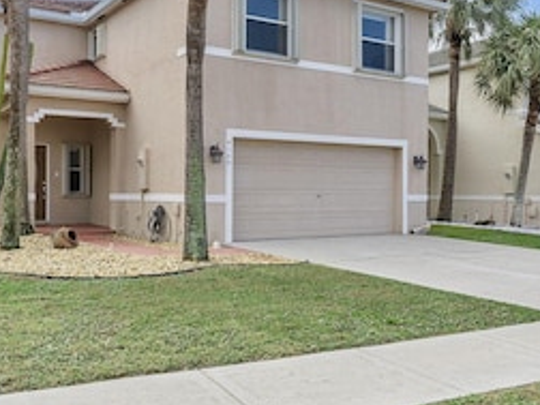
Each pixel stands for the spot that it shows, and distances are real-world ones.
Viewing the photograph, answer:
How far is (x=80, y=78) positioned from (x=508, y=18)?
12.5 m

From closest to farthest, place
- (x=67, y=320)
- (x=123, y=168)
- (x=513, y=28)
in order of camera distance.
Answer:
(x=67, y=320) → (x=123, y=168) → (x=513, y=28)

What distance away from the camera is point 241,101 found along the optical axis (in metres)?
13.8

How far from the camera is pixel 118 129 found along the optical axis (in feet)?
52.8

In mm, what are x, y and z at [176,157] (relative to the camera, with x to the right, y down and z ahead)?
(-1969, -956, 13411)

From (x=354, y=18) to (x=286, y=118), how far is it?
10.4ft

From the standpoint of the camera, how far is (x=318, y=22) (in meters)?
14.8

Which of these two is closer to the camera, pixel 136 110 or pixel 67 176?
pixel 136 110

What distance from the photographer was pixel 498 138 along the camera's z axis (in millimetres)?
22371

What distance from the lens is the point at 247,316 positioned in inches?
270

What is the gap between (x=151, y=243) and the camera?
13.9 meters

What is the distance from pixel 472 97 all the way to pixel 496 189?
3.46 meters

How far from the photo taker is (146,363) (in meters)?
5.14

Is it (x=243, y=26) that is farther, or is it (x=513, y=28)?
(x=513, y=28)

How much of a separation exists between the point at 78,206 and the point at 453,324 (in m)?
13.9

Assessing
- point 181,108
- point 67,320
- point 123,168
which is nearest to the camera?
point 67,320

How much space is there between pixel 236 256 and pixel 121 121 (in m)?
5.87

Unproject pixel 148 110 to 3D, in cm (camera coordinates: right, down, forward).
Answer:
(-278, -212, 1457)

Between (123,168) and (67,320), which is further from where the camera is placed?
(123,168)

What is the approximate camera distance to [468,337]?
626 cm

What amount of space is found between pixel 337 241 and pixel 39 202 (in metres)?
9.03

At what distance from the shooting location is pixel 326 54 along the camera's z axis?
1498cm

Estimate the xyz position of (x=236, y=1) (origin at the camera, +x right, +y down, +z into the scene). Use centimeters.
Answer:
(-73, -434, 1370)
